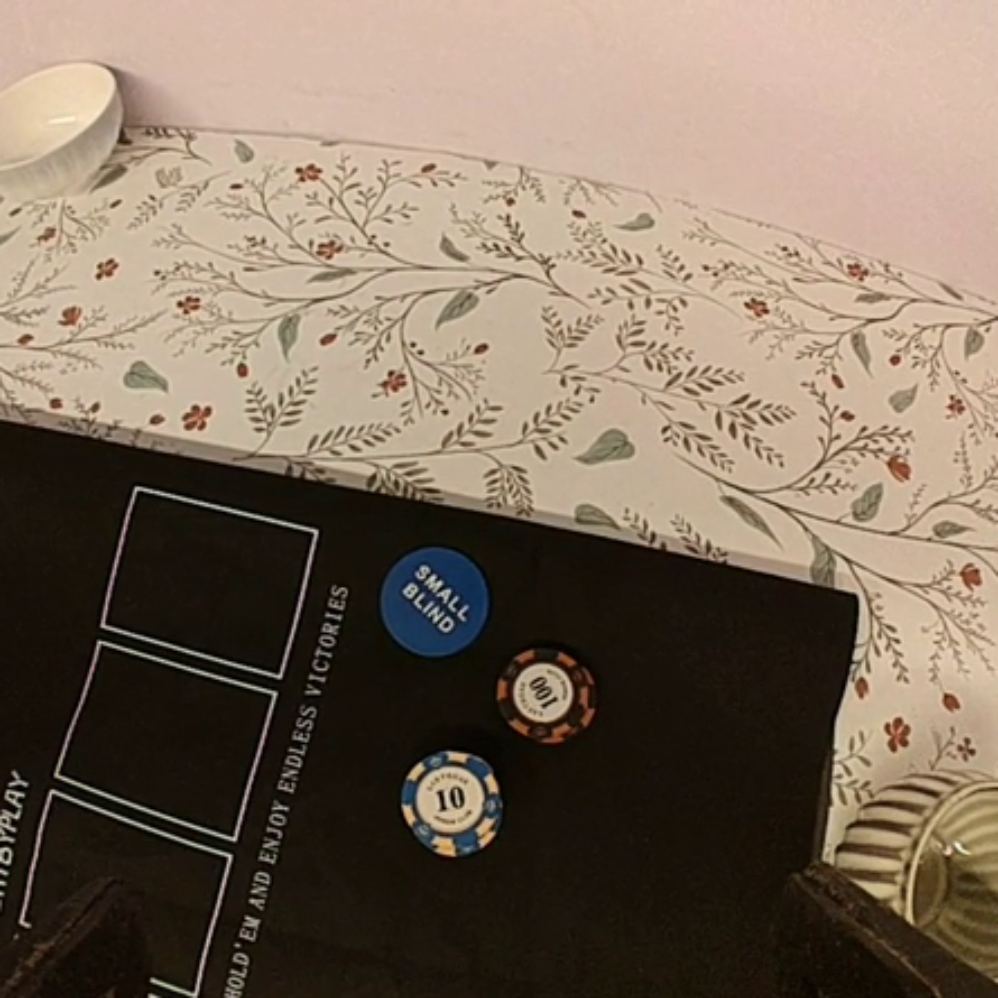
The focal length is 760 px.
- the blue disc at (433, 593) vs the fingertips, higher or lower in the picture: Higher.
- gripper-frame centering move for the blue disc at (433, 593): 1 centimetre left / 8 centimetres down.
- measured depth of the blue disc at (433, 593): 34 centimetres.
